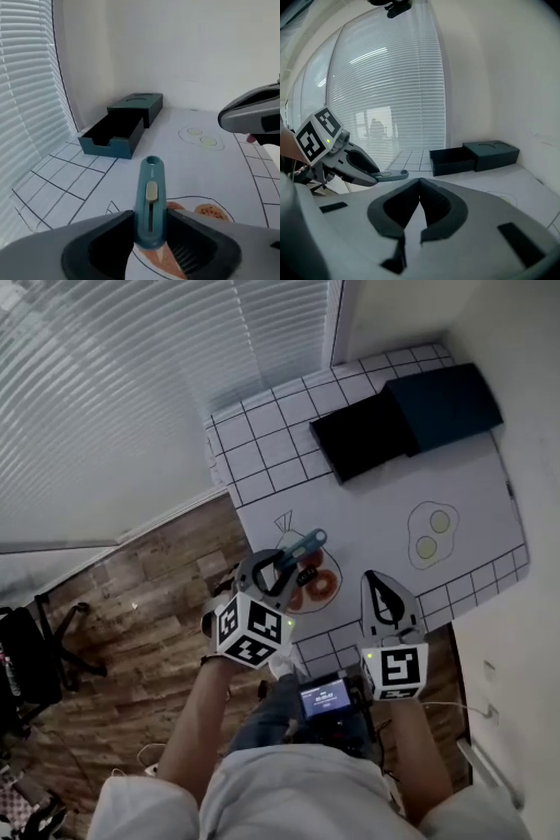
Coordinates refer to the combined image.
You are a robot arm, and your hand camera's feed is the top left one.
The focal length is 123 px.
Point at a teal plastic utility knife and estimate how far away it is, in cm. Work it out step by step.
Position in the image: (151, 198)
Endpoints: (135, 202), (166, 202)
Span in pixels = 166 - 135 = 31 px
True span ≈ 2.7 cm
Distance from the camera = focal length * true span / span in pixels = 123 * 2.7 / 31 = 10.7 cm
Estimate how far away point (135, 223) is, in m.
0.095
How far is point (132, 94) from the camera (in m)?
0.541
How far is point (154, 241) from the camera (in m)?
0.087
